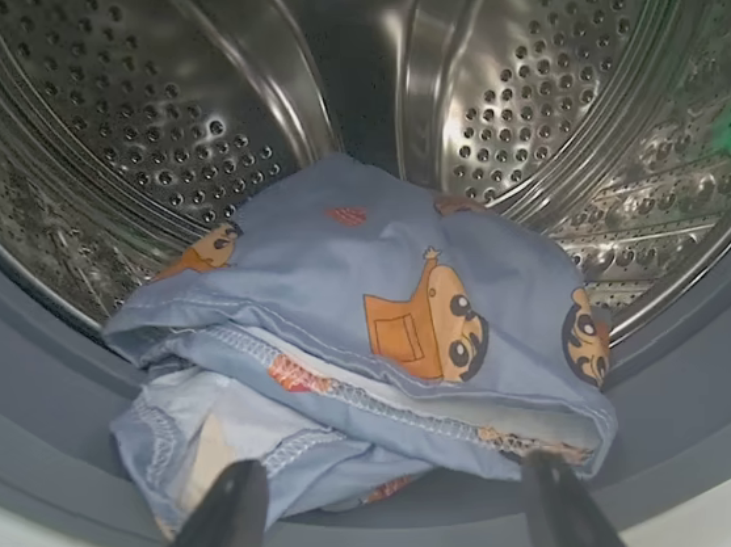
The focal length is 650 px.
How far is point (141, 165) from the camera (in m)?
0.487
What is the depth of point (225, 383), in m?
0.194
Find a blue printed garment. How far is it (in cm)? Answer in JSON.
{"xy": [364, 337], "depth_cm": 20.9}
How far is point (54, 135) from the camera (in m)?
0.459
